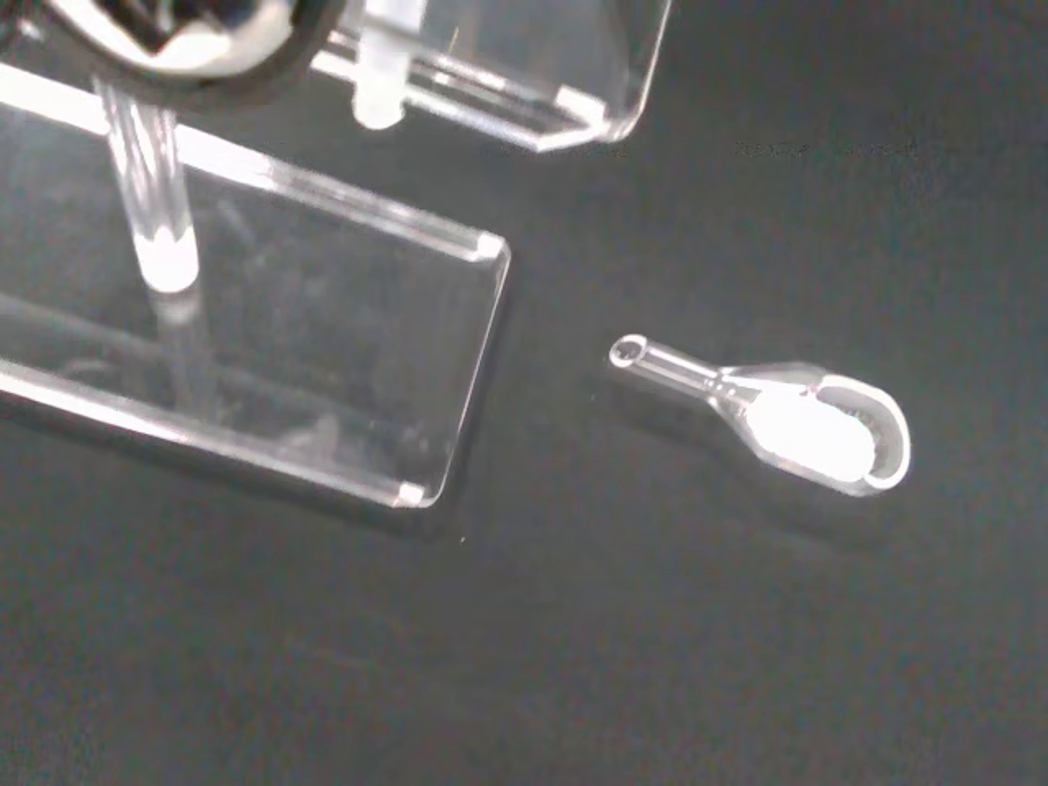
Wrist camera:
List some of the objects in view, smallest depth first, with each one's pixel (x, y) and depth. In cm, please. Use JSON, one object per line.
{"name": "clear glass weighing funnel", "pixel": [531, 74], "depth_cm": 14.5}
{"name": "clear glass tube", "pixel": [141, 136], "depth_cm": 24.0}
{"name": "clear acrylic stand", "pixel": [162, 280], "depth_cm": 30.2}
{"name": "clear glass tube", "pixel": [845, 434], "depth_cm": 34.4}

